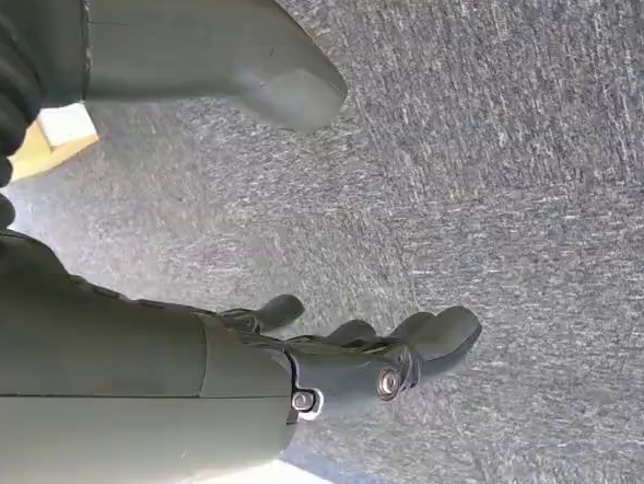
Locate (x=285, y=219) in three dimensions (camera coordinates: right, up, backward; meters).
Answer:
(-0.070, 0.045, -0.951)

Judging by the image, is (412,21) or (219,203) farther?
(219,203)

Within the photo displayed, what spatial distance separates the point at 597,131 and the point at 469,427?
1.937 feet

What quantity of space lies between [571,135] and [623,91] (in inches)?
2.79

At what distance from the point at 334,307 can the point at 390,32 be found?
542 mm

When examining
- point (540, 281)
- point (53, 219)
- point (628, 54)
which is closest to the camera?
point (628, 54)

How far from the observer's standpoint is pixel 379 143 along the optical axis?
72.5 centimetres

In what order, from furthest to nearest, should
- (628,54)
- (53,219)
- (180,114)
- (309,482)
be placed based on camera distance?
1. (53,219)
2. (309,482)
3. (180,114)
4. (628,54)

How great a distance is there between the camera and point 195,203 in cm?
113.7

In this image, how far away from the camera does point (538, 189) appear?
0.592 metres

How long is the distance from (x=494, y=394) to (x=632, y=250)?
36.2 centimetres

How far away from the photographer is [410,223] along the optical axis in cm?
75.2

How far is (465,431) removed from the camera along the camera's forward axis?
0.879 meters

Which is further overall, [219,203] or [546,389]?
[219,203]

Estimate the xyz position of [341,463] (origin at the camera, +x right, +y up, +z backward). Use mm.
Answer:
(54, -588, -1250)

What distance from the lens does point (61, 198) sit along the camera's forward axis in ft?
5.619

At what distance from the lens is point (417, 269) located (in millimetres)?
786

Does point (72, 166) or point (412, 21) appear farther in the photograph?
point (72, 166)

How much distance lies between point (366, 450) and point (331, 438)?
0.116 metres

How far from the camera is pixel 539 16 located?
0.507 m

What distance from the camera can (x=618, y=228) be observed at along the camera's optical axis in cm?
54.6

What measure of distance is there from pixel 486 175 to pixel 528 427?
44.5cm

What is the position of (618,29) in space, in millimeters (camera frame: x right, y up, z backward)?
(303, 218, -464)
